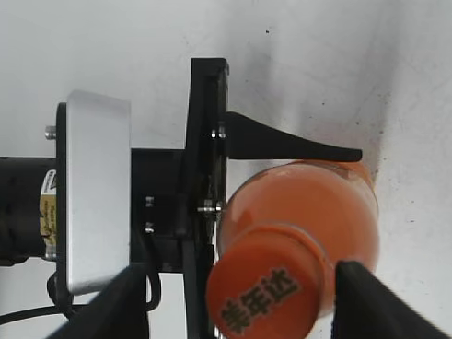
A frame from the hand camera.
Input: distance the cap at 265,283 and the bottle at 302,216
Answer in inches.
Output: 1.7
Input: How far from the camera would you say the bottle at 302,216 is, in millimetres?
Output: 149
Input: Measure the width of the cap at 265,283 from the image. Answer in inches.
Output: 1.2
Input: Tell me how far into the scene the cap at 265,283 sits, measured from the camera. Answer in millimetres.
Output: 111
